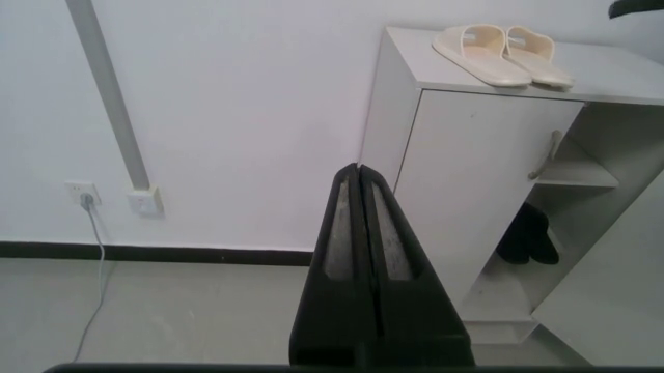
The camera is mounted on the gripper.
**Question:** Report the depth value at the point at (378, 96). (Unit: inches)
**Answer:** About 29.2 inches

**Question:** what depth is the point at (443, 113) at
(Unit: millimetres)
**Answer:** About 519 millimetres

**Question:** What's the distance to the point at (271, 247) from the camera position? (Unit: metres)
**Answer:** About 1.141 metres

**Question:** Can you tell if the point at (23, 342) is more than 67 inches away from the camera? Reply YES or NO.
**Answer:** NO

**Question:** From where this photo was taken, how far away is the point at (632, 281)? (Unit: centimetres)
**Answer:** About 74.1 centimetres

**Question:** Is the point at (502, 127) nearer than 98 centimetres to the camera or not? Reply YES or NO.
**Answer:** YES

